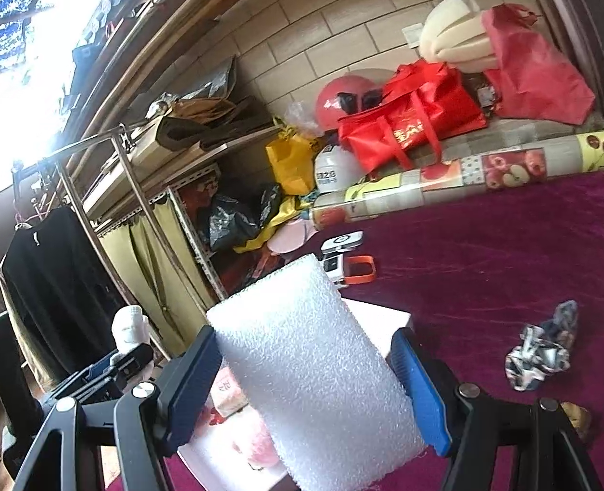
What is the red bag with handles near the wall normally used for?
It is normally used for carrying things.
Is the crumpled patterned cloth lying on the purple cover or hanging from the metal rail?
Cover
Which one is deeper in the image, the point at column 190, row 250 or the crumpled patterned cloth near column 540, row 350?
point at column 190, row 250
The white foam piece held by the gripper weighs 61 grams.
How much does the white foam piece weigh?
The white foam piece weighs 61 grams.
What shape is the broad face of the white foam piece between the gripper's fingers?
Rectangular
